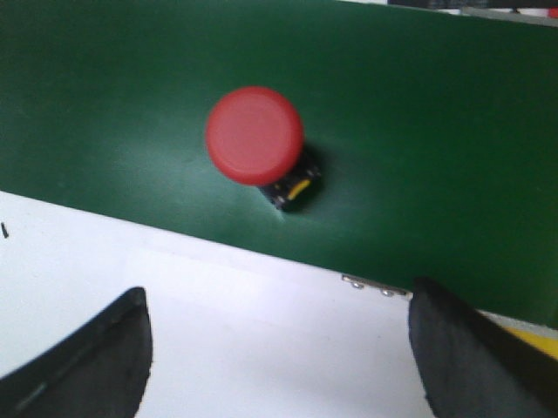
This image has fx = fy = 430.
### Estimate how far the surface at [328, 208] lies from the surface at [286, 361] in the physical scene. Measure in millimeters.
Estimated: 123 millimetres.

### Straight-line distance, the surface at [442, 333] to the surface at [393, 384]? Measure in millimeters.
It comes to 208 millimetres.

### Which is the far one, the surface at [393, 384] or the surface at [259, 113]?
The surface at [393, 384] is farther.

### Between the surface at [328, 208] and the surface at [341, 389], which is at greater depth?
I'd go with the surface at [341, 389].

### The surface at [442, 333] vs the surface at [426, 37]: is the first one farther from the camera? Return a boolean.
False

### Could you work out the distance between the surface at [426, 37] and the surface at [259, 113]? Measure in millimeters.
123 millimetres

